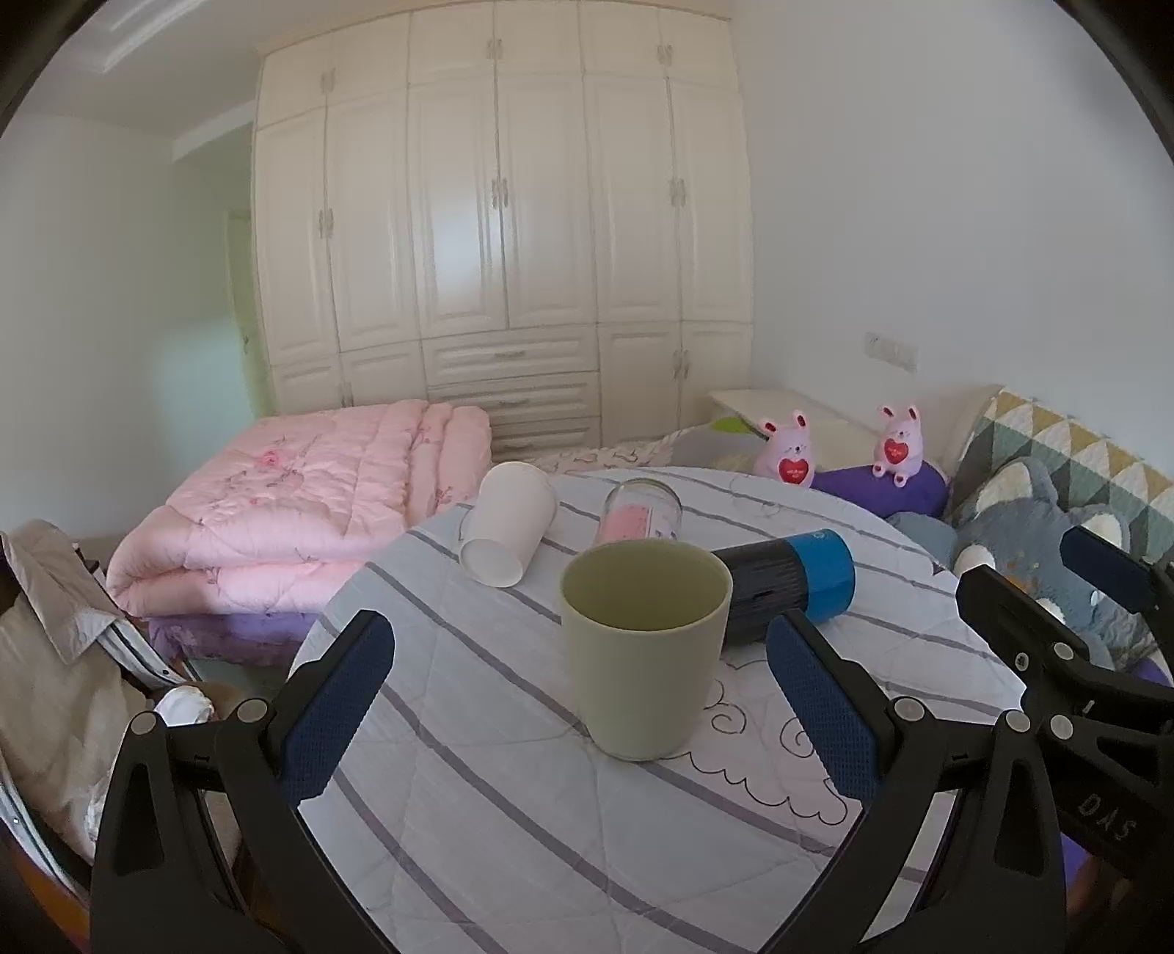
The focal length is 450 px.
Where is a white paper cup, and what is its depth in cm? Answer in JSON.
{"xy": [507, 531], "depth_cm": 34.1}
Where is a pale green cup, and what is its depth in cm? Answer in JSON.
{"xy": [646, 646], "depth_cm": 16.5}
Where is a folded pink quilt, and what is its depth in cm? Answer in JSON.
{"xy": [293, 514], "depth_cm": 78.1}
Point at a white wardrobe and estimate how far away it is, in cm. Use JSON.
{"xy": [499, 243], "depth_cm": 174.6}
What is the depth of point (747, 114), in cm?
154.6
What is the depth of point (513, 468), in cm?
39.3
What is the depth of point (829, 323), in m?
1.476
